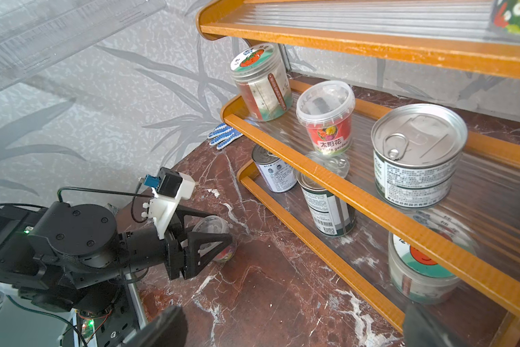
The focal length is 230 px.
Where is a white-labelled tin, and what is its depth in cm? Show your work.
Location: (421, 133)
Edges: (419, 104), (419, 207)
Size in the image = 207 − 104 = 103 px
True size ≈ 9.4 cm
Depth = focal length × true size ÷ size in the image = 230 × 9.4 ÷ 103 = 21.0 cm
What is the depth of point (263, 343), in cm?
34.2
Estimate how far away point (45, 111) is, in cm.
53.5
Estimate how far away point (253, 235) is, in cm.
46.2
